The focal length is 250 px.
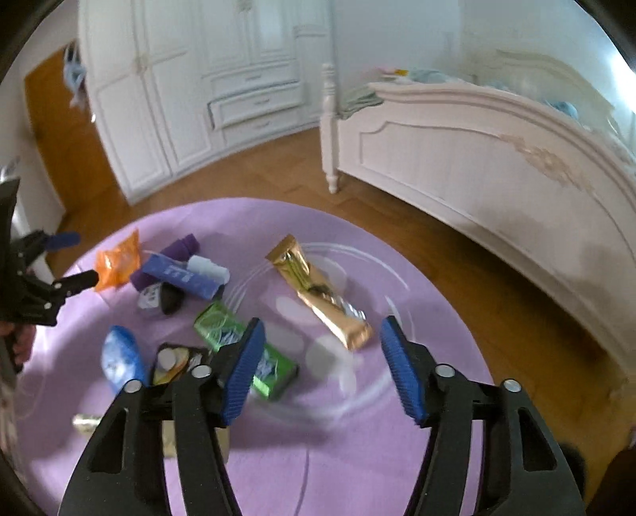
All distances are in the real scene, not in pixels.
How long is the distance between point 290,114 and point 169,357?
2409 mm

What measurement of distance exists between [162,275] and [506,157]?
2.827ft

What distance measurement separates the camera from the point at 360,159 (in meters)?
1.065

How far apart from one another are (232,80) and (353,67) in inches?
50.53

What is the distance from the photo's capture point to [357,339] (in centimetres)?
15.8

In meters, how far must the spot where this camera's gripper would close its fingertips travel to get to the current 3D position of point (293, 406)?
0.058

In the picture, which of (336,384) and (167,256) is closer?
(336,384)

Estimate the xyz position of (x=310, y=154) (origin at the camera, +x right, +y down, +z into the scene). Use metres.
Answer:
(-0.069, -0.831, 1.744)

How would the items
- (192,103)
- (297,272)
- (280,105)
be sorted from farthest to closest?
(280,105), (192,103), (297,272)

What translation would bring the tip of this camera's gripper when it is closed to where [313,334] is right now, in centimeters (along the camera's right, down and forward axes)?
(-0.6, 1.4, 4.1)

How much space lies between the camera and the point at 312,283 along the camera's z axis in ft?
0.604

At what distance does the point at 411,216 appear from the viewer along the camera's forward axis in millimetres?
1149

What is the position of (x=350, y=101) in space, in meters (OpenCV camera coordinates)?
(0.133, -0.699, 0.881)

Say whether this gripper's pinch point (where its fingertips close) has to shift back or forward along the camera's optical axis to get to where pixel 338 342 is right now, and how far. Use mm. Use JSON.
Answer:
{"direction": "forward", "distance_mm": 35}

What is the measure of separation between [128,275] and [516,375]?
101.2cm

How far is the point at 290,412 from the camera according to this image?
0.135 meters

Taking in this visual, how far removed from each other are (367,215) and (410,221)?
0.696 feet

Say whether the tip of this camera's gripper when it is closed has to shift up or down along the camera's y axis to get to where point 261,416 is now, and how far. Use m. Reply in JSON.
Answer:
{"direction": "down", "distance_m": 0.062}

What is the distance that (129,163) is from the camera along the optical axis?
4.483 feet

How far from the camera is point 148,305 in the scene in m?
0.179

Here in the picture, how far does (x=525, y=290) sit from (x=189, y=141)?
238.5cm

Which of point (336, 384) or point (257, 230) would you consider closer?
point (336, 384)

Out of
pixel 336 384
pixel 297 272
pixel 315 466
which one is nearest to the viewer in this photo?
pixel 315 466

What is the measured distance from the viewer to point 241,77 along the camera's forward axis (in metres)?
1.530

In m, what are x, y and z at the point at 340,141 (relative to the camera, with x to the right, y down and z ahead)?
(0.099, -0.594, 1.085)

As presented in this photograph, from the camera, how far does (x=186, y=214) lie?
0.285 meters

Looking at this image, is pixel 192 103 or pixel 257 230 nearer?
pixel 257 230
